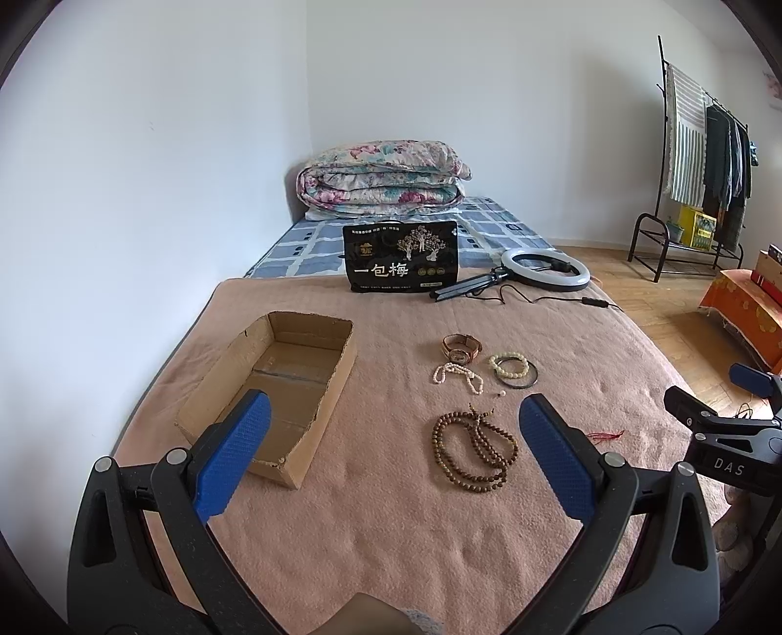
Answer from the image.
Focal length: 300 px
Q1. If the fingers spread to 11 cm, is the black snack bag seen at column 386, row 256 too wide for them? Yes or no?
A1. yes

Q2. The black snack bag seen at column 386, row 256 stays where it is. Does the cardboard box seen at column 297, row 358 need to move up or down in the image to get there?
A2. up

